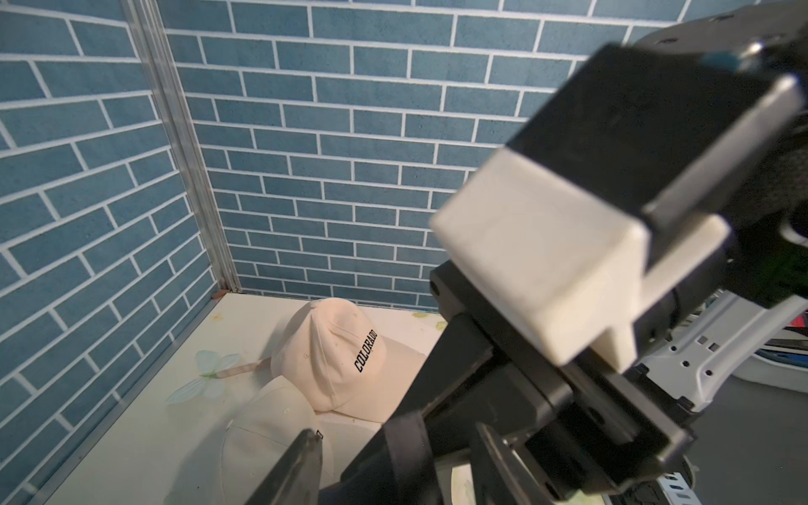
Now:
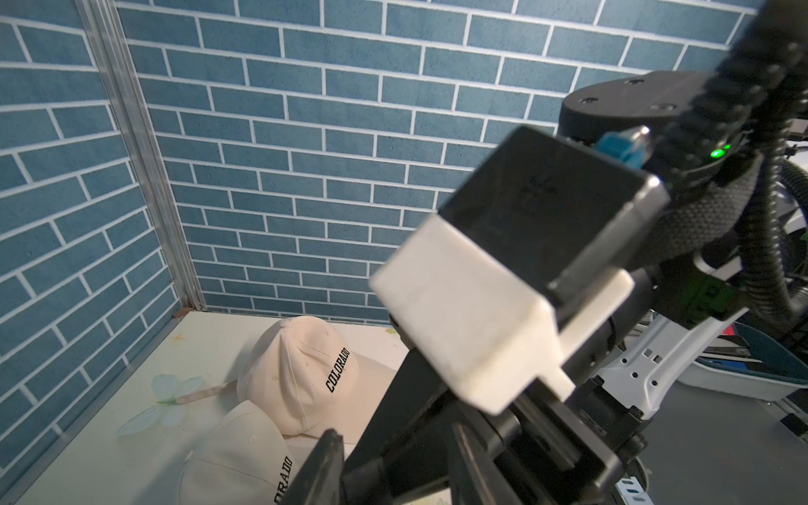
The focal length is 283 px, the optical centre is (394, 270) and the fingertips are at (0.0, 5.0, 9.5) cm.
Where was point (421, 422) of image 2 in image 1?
[462, 389]
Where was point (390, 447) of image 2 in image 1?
[427, 415]
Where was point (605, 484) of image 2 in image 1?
[669, 459]
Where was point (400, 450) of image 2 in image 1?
[436, 419]
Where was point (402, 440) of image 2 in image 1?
[439, 409]
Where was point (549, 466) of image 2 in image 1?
[601, 440]
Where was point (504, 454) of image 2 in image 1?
[550, 426]
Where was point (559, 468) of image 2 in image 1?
[614, 442]
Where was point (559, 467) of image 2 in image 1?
[613, 441]
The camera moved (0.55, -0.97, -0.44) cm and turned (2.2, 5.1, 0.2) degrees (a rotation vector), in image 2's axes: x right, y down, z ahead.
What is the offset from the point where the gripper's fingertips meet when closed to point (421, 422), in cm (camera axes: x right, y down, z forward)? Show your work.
In image 1: (462, 389)
Lens distortion: small, but non-square pixels can throw off triangulation
Depth ≈ 10.7 cm
Right of the camera ≈ 1.0 cm
Down from the camera ≈ 5.4 cm
From the fingertips = (right, down, depth) - fingertips = (1.0, 5.4, 10.7) - (0.0, 5.0, 9.5) = (1.0, 0.4, 1.2) cm
Would the fingertips close on that exact spot? maybe
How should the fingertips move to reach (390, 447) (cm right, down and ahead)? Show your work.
In image 1: (427, 415)
Lens distortion: small, but non-square pixels can throw off triangulation
Depth ≈ 10.7 cm
Right of the camera ≈ -0.2 cm
Down from the camera ≈ 6.2 cm
From the fingertips = (right, down, depth) - fingertips = (-0.2, 6.2, 10.7) - (0.0, 5.0, 9.5) = (-0.2, 1.2, 1.2) cm
Would the fingertips close on that exact spot? maybe
